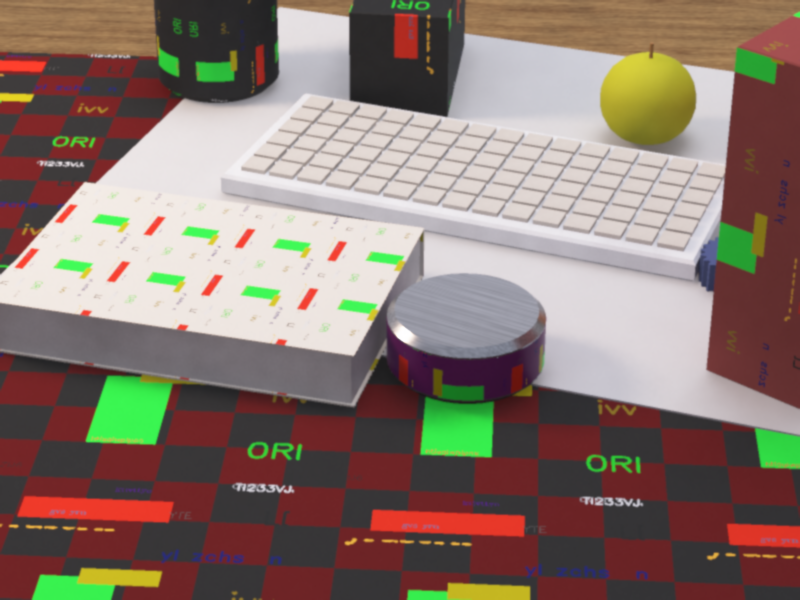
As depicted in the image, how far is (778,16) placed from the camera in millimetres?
3147

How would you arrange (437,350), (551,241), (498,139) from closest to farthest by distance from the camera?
(437,350)
(551,241)
(498,139)

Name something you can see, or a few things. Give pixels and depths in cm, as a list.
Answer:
- can [466,338]: 106.3 cm
- box [406,53]: 134.8 cm

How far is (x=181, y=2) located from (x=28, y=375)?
351 millimetres

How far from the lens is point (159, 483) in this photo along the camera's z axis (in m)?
1.01

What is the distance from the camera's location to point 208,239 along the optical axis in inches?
45.65

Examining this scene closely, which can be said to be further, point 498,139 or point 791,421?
point 498,139

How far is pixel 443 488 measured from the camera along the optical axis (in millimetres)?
1011

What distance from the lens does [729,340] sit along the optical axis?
1.08 meters

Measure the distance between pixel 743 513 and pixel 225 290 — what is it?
12.05 inches

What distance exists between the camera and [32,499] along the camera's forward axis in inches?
39.45

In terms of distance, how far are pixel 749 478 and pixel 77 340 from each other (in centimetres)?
36.3

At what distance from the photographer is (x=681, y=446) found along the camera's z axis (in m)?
1.04

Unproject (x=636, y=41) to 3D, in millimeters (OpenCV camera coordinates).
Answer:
(354, -387, 3063)

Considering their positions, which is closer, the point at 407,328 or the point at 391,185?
the point at 407,328

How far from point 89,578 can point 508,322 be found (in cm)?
26.6

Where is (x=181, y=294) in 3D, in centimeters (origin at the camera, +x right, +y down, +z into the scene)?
(-11.8, -0.3, 110.7)

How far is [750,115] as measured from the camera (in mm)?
1017
